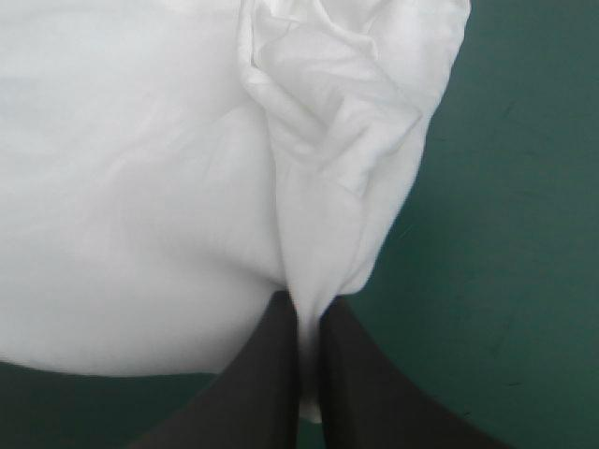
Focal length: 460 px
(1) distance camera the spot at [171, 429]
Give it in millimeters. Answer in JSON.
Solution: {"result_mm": 64}
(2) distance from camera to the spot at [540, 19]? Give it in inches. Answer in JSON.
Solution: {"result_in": 9.5}
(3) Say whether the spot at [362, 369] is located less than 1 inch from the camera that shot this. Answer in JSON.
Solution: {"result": false}
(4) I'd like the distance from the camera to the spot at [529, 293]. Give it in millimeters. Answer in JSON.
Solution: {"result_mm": 255}
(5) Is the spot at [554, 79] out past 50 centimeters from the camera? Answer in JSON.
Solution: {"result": false}
